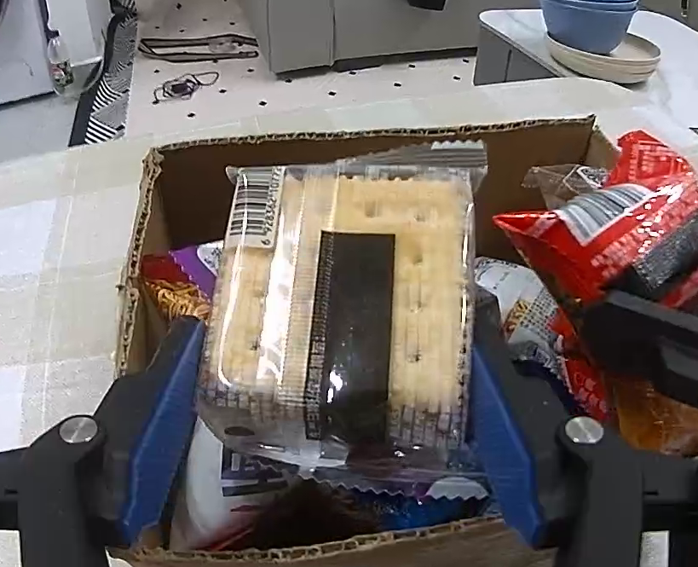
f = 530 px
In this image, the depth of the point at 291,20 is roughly 1.48 m.
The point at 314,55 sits 1.59 m from the camera.
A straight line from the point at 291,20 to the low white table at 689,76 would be 1.17 m long.
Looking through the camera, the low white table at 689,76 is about 0.90 m away.
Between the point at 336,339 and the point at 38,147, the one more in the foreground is the point at 336,339.
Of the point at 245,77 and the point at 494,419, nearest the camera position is the point at 494,419.
